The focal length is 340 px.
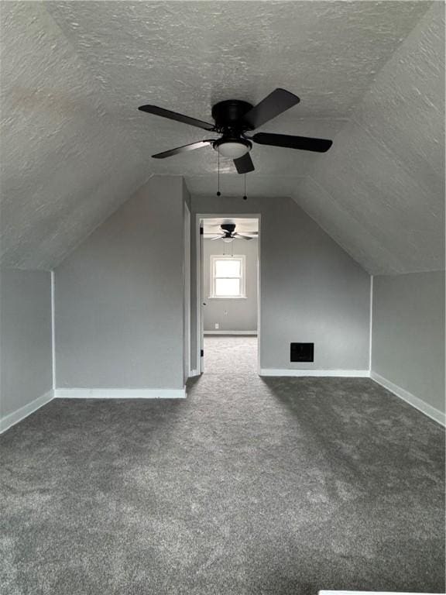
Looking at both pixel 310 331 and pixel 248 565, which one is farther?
pixel 310 331

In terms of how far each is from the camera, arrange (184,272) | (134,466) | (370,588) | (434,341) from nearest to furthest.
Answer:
(370,588) < (134,466) < (434,341) < (184,272)

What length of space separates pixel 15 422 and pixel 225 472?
6.50 ft

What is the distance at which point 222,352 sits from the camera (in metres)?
6.20

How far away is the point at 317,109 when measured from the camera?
227cm

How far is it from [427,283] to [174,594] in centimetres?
318

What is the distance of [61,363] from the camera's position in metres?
3.67

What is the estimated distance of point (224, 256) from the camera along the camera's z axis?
8.64 meters

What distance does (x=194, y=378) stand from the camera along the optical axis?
4438mm

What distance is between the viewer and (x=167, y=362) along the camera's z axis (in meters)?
3.62

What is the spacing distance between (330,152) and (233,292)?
5.96m

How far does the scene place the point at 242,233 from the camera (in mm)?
7801

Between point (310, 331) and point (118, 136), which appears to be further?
point (310, 331)

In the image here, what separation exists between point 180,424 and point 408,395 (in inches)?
93.3

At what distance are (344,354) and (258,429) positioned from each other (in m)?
2.16

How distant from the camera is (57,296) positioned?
12.1ft

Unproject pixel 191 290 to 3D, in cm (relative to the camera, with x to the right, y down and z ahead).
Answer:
(-42, -9, 451)

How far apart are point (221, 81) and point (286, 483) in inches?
95.5

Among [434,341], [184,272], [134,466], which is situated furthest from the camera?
[184,272]

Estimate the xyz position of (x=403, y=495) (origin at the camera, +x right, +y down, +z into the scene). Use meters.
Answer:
(1.04, 1.14, 1.95)

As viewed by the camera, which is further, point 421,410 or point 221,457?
point 421,410

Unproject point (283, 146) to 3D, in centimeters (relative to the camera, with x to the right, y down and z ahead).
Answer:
(38, -95, 212)

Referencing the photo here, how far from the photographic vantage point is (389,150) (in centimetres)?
224
